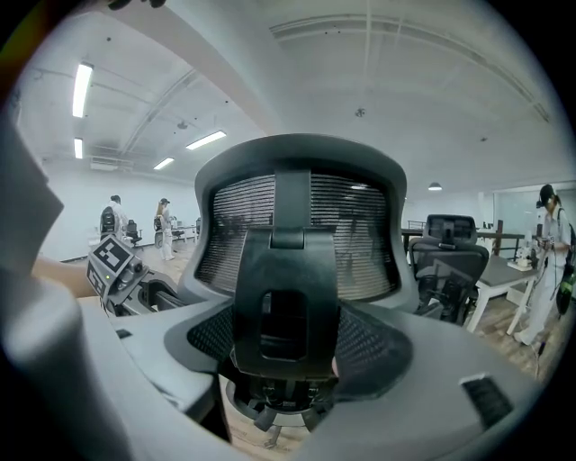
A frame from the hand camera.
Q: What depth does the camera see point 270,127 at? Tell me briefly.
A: 4.3 feet, roughly.
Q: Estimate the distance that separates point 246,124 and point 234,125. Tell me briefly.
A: Straight line: 1.0 feet.
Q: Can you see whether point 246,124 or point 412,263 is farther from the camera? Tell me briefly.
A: Point 246,124 is further.
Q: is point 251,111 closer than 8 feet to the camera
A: Yes
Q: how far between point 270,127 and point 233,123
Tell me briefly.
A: 7.9 feet
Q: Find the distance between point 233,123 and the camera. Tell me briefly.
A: Its depth is about 9.1 feet.
